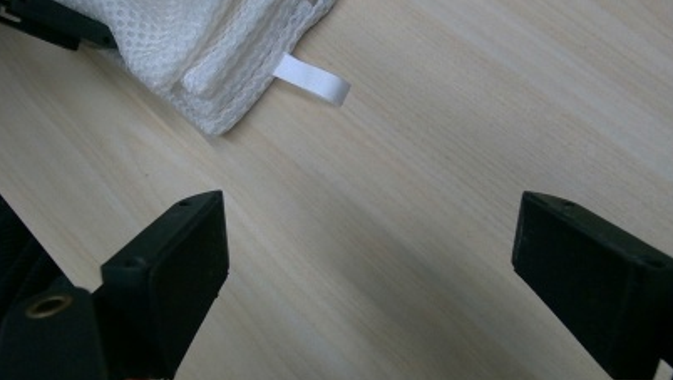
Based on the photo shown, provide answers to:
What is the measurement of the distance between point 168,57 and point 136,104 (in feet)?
0.11

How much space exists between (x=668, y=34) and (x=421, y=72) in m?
0.09

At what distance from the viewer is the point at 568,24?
0.14 metres

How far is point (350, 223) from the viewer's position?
5.69 inches

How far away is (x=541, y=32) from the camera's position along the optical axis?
138 millimetres

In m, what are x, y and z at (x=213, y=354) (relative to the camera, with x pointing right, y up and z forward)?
(-0.051, -0.068, 0.150)

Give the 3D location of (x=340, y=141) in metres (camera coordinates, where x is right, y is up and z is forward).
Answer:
(0.002, 0.020, 0.149)

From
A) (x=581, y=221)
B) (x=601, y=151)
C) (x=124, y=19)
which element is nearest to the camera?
(x=581, y=221)

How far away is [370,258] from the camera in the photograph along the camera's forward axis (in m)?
0.14

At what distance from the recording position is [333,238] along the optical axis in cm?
14.5

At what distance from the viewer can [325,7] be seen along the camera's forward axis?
0.508 feet

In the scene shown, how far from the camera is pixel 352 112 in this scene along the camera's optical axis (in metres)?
0.15

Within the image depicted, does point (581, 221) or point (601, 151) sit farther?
point (601, 151)

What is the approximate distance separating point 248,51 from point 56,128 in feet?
0.35

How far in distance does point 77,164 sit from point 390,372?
16.8 centimetres

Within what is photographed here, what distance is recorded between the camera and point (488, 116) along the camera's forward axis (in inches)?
5.46

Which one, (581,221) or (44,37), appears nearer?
(581,221)

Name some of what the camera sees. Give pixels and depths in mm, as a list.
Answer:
- small white tag (315,79): 151 mm
